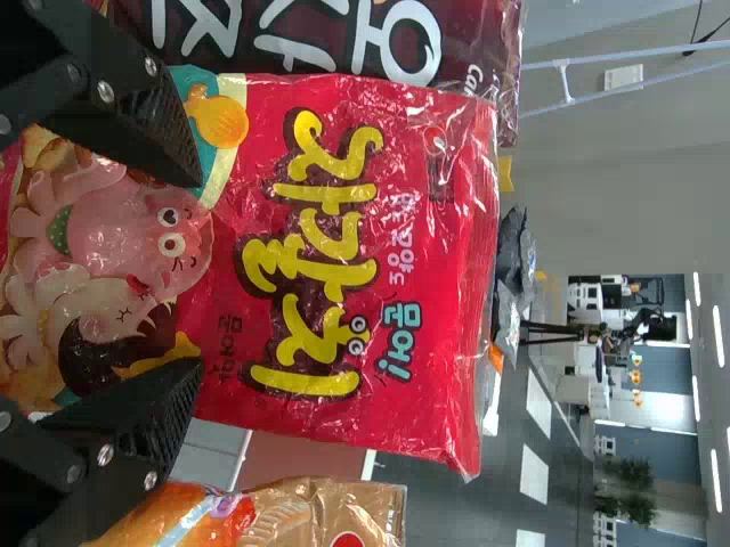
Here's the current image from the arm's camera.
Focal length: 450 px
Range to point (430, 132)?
0.191 m
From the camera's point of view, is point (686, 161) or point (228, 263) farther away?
point (686, 161)
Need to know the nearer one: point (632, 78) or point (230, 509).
point (230, 509)
